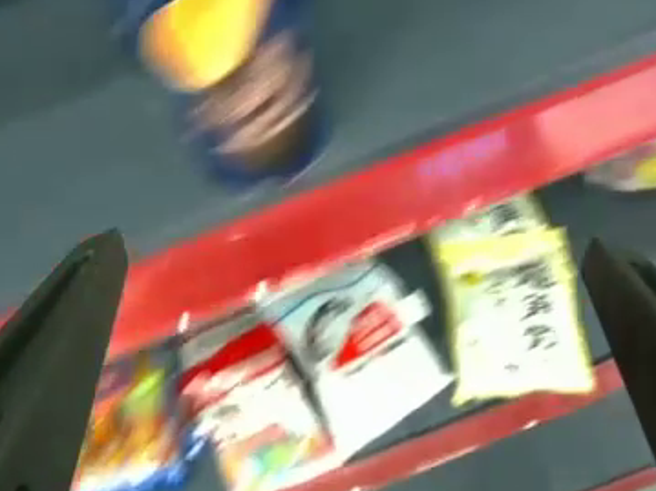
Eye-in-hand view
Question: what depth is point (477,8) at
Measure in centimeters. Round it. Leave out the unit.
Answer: 32

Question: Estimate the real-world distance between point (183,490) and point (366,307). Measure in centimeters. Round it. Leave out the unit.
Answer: 28

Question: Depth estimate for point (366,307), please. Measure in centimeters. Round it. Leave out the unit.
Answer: 66

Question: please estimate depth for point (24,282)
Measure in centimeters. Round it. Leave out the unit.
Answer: 29

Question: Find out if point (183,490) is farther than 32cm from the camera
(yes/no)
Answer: Yes.

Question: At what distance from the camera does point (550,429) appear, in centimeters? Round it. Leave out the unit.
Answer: 97

